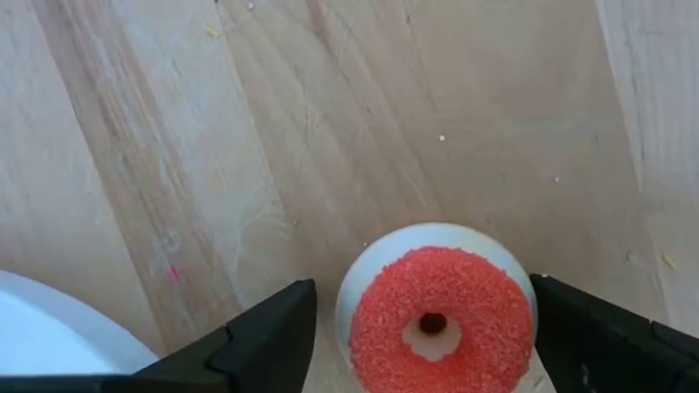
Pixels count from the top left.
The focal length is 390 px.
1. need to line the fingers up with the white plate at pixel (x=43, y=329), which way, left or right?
left
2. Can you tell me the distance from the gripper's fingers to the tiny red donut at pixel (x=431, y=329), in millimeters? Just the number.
16
